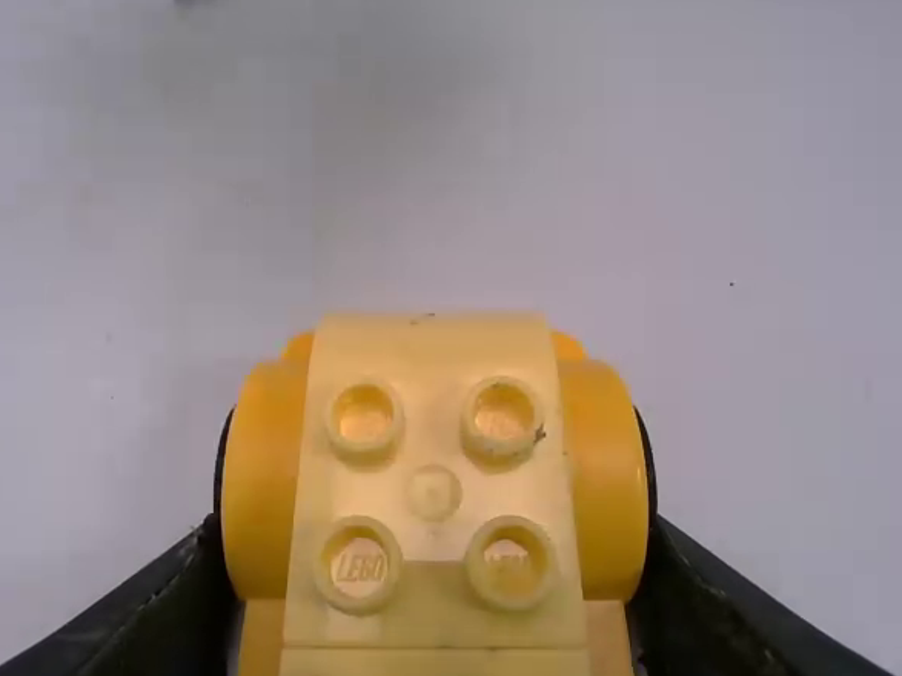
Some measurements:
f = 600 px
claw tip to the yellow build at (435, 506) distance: 31 mm
